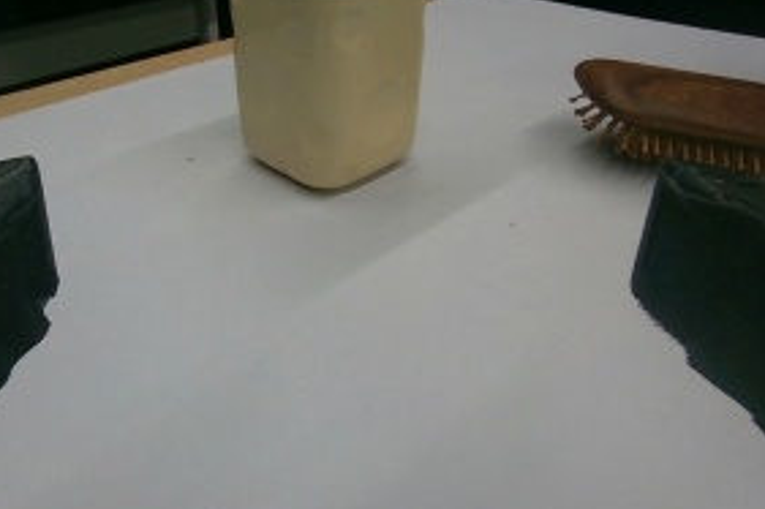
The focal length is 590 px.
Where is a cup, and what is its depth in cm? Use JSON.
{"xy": [328, 4], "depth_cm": 25.9}
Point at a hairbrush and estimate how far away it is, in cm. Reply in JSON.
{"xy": [733, 134], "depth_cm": 30.0}
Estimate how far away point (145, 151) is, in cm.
36.6
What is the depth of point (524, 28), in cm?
57.0
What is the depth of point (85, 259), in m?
0.27
